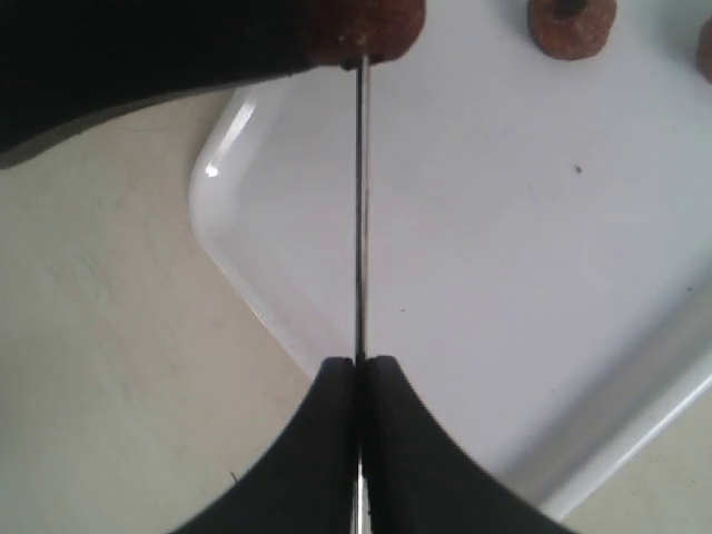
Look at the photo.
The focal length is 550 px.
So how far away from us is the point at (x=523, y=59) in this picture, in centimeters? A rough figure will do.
About 18 cm from the camera.
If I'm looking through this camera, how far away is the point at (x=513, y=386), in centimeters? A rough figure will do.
Maybe 18 cm.
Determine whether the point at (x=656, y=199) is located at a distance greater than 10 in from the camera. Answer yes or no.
no
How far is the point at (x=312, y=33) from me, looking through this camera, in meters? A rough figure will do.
The camera is 0.10 m from the point at (x=312, y=33).
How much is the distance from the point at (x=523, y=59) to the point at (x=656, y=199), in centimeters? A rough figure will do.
About 6 cm apart.
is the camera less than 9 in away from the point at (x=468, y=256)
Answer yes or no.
yes
